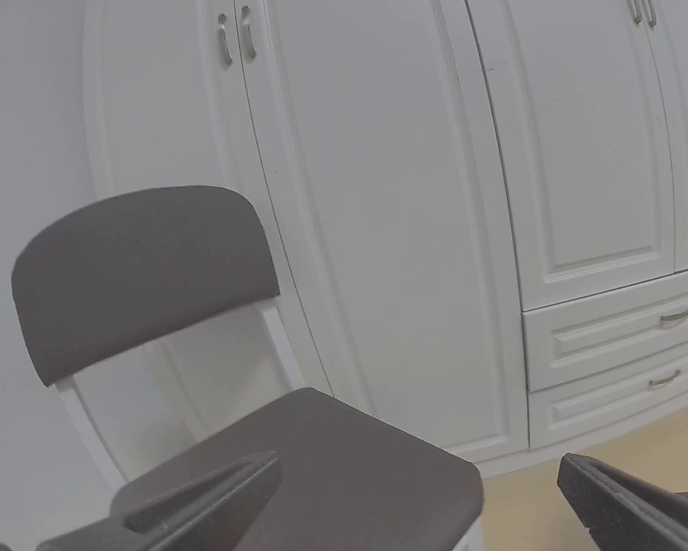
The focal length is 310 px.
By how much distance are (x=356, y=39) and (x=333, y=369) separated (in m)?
0.593

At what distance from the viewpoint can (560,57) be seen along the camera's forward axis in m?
0.404

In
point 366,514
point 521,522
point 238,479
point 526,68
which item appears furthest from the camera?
point 521,522

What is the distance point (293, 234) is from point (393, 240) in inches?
6.80

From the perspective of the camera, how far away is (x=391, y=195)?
50.8 centimetres

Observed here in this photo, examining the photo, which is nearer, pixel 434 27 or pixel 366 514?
pixel 366 514

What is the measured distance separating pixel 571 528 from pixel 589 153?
0.767 meters

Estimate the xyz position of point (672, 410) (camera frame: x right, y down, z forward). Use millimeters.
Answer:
(900, 367, 497)

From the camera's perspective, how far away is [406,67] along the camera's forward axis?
0.459 metres

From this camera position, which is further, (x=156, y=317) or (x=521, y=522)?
(x=521, y=522)

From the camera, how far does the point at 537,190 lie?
464mm

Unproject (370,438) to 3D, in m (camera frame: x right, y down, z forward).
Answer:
(0.025, 0.191, 0.334)

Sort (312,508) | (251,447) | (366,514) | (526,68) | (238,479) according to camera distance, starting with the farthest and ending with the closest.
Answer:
(526,68)
(251,447)
(312,508)
(366,514)
(238,479)

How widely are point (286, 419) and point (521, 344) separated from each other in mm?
447

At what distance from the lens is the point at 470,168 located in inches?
18.78

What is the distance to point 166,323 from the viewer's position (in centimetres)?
41.6

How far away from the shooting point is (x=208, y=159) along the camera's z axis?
1.778 ft

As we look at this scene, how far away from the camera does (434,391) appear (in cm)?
57.3

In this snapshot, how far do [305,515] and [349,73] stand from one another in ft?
1.985

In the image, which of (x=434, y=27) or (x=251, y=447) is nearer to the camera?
(x=251, y=447)

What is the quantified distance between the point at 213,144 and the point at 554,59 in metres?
0.621

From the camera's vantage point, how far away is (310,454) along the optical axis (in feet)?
1.095

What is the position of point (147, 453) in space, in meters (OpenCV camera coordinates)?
(-0.578, 0.470, 0.740)
